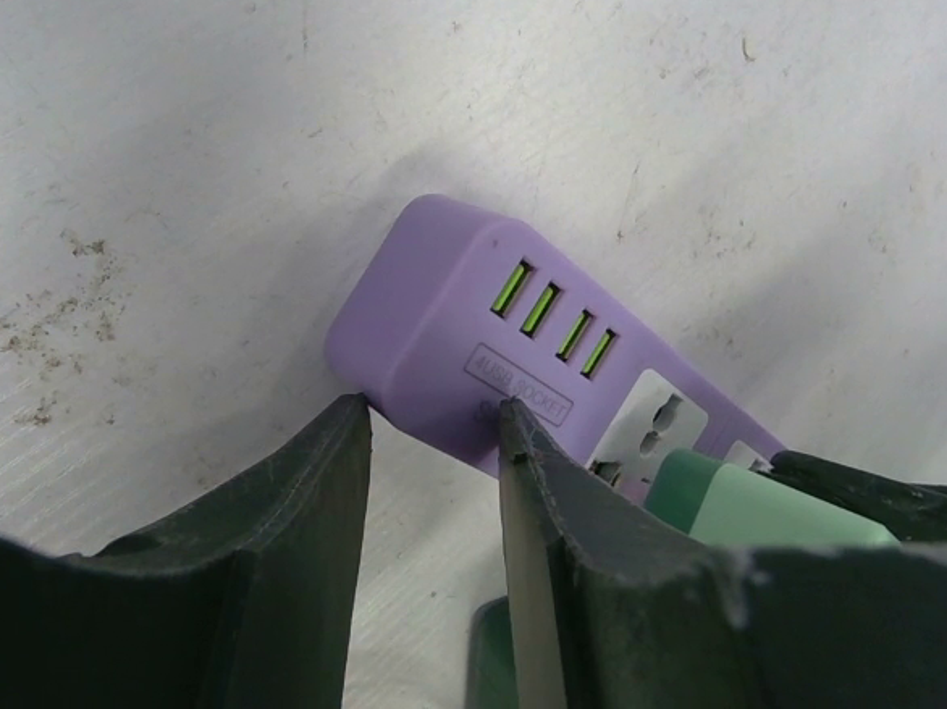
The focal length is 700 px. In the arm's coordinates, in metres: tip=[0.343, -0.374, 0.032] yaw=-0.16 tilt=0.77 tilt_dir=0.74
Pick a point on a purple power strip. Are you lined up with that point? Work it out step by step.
Purple power strip: at (437, 354)
Spot straight below the gripper: (431, 409)
Error right in the picture: about -0.002 m
Error up in the picture: about 0.015 m
Picture right, in the arm's axes = (cos(yaw), sin(yaw)) = (cos(-0.16), sin(-0.16)) = (0.987, -0.159)
Picture up, in the arm's axes = (-sin(yaw), cos(yaw)) = (0.159, 0.987)
Move = error right * picture right + error up * picture up = -0.002 * (0.987, -0.159) + 0.015 * (0.159, 0.987) = (0.000, 0.015) m
Goal = tip + move = (0.343, -0.374) + (0.000, 0.015) = (0.343, -0.359) m
Length of the move = sqrt(0.000^2 + 0.015^2) = 0.015 m
Lined up (within 0.02 m)? 0.015 < 0.02, so yes
